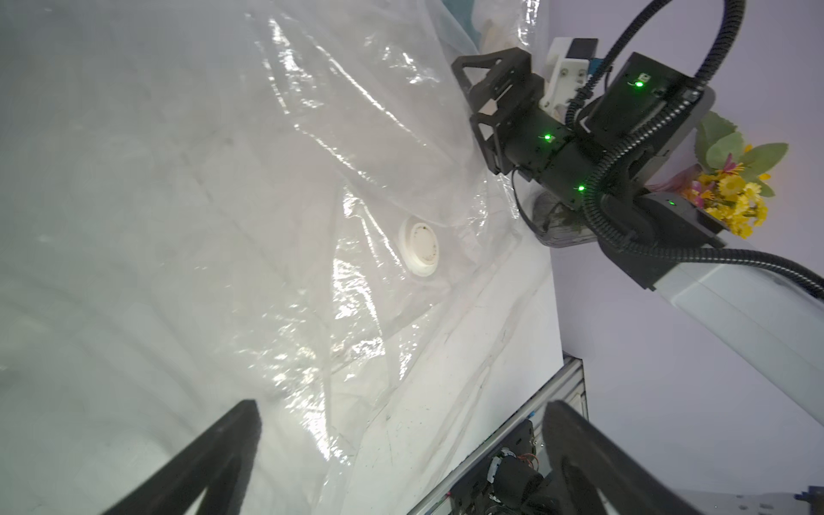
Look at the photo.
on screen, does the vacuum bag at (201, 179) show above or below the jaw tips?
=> above
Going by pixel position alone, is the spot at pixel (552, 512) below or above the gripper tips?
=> below
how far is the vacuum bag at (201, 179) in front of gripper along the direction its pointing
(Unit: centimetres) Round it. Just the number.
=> 19
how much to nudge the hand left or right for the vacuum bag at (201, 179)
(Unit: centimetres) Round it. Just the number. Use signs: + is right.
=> -18
